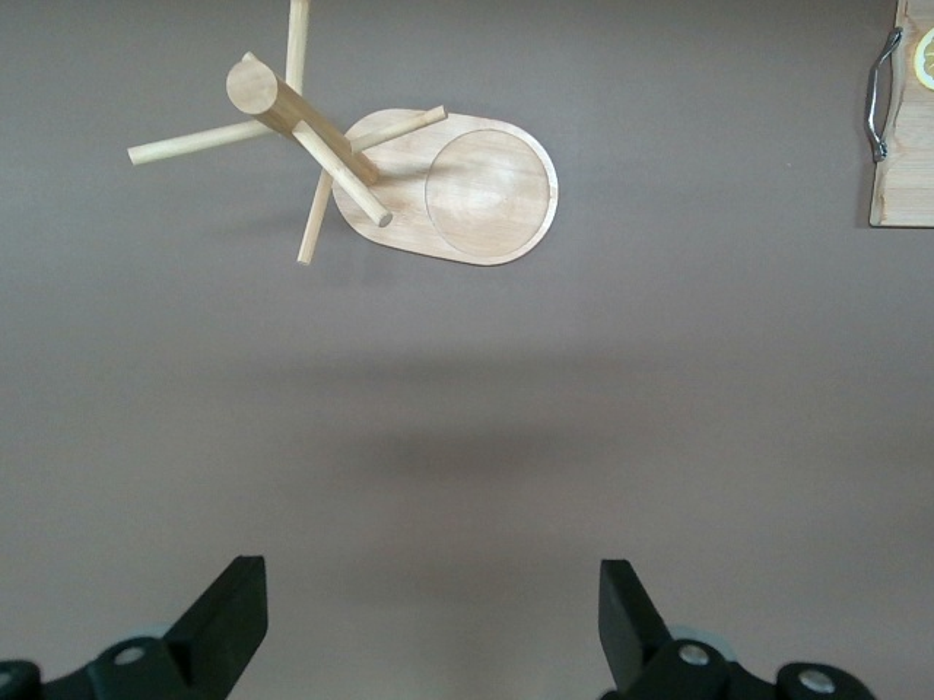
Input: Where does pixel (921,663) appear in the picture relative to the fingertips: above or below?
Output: Below.
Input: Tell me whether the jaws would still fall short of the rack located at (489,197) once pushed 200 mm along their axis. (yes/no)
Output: Yes.
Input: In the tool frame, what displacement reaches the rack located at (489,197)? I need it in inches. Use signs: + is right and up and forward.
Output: [+1.1, +7.2, +15.9]
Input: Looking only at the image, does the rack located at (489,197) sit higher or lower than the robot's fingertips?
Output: Higher.
